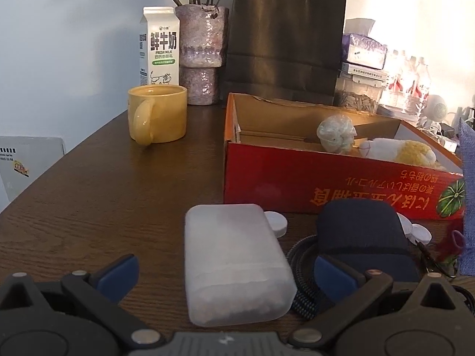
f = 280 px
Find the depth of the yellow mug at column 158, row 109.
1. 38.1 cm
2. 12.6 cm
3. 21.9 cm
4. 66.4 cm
1. 38.1 cm
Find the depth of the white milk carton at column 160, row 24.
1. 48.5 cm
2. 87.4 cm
1. 48.5 cm
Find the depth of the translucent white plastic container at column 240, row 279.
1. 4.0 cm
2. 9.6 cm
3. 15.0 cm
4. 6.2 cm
3. 15.0 cm
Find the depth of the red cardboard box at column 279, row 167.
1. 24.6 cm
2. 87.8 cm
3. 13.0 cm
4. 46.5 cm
1. 24.6 cm
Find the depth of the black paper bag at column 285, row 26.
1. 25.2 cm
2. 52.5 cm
2. 52.5 cm
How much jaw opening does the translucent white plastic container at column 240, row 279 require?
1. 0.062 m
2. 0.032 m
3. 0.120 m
1. 0.062 m
